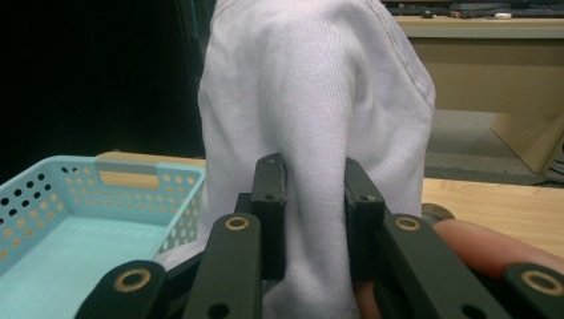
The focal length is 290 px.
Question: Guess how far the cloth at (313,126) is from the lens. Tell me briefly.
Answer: Maybe 0.091 m.

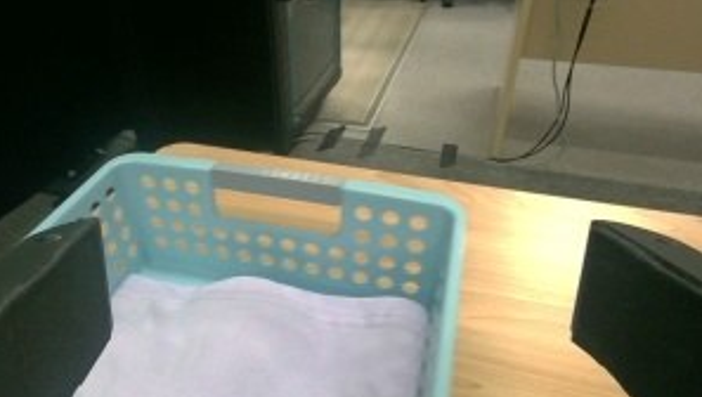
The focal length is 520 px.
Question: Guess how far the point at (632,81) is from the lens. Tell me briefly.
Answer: Maybe 2.149 m.

